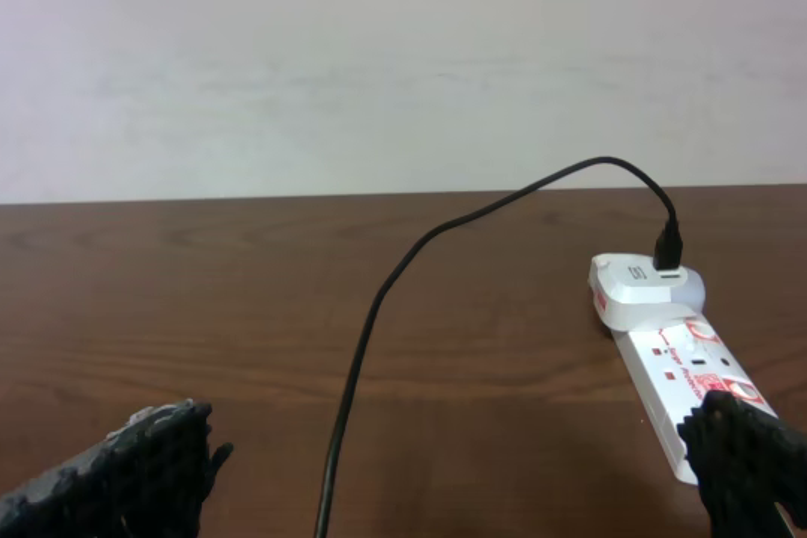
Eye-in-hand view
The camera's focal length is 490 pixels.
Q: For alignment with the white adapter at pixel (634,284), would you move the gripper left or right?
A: Looks like right.
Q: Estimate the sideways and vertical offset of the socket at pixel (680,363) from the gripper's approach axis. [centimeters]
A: The alignment correction needed for the socket at pixel (680,363) in the end effector's frame is 15.0 cm right and 11.0 cm down.
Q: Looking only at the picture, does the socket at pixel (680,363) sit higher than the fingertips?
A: Yep.
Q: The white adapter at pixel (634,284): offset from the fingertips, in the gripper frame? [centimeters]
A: Shift 12.8 cm right, 7.4 cm down and 21.8 cm forward.
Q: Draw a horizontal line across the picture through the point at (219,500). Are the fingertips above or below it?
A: The fingertips appear above the point at (219,500) in the picture.
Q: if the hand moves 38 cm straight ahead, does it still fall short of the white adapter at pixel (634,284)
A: Nope.
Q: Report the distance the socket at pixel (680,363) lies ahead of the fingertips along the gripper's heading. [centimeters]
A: 18.0 cm in the pointing direction.
